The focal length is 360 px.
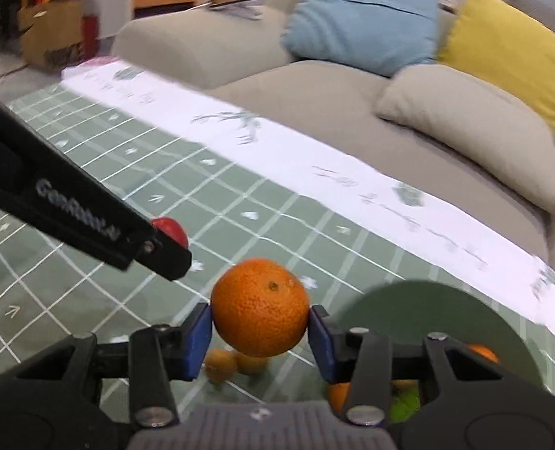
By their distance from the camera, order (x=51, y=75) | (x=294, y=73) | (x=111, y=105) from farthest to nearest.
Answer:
(x=51, y=75)
(x=294, y=73)
(x=111, y=105)

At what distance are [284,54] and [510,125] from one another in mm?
610

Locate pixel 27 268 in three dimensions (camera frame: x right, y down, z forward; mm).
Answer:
(-232, 40, 274)

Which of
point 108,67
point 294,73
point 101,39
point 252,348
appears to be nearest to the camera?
point 252,348

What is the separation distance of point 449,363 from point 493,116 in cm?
71.4

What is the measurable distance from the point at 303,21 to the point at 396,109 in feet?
1.550

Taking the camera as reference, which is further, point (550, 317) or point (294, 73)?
point (294, 73)

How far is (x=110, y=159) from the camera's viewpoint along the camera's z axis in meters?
0.417

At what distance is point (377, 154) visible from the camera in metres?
0.569

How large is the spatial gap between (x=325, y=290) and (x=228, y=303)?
0.700ft

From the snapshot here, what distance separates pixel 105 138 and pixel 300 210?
285 mm

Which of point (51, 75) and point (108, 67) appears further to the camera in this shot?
point (51, 75)

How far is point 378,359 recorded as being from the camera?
0.265ft

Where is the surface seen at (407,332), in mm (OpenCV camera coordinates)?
(109, 90, 277)

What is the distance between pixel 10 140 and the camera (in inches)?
2.38

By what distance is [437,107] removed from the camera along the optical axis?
608mm

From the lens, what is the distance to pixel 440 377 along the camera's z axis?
0.223 feet

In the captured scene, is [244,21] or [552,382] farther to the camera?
[244,21]

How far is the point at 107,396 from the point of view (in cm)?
21.7

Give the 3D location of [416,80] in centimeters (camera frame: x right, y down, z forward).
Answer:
(29.5, -30.5, 67.6)

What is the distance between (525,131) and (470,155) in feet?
0.579

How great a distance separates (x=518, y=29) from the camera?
755 millimetres

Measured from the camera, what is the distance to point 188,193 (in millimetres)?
398
